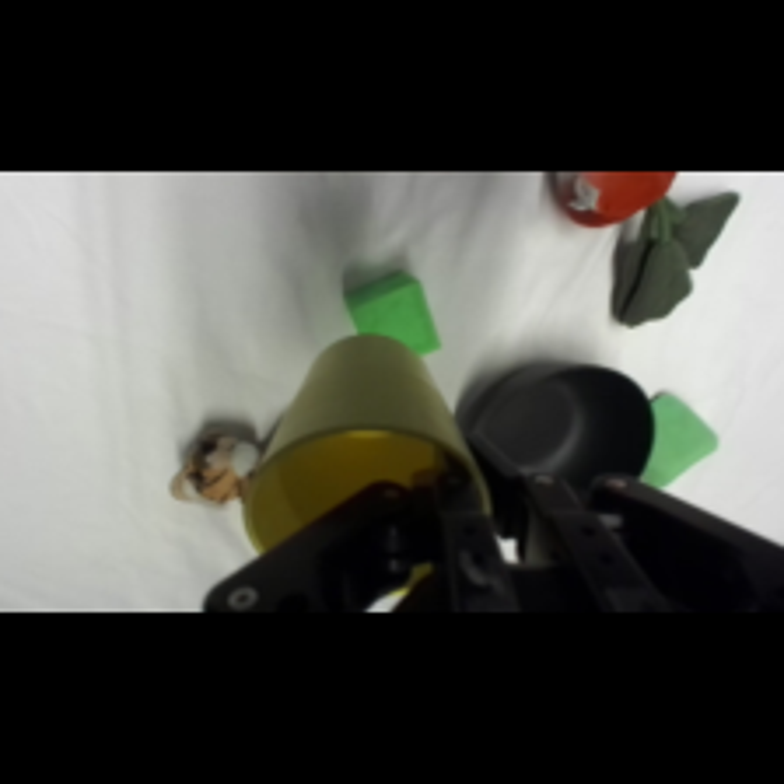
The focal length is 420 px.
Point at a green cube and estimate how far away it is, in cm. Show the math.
Location: (397, 306)
Edge pixels: (360, 330), (426, 308)
Size in pixels = sqrt((426 - 360)^2 + (330 - 308)^2) = 70 px
True size ≈ 5.2 cm
Distance from the camera = focal length * true size / size in pixels = 420 * 5.2 / 70 = 31.2 cm
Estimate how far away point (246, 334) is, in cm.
34.7
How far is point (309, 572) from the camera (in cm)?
8.7
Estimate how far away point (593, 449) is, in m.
0.43
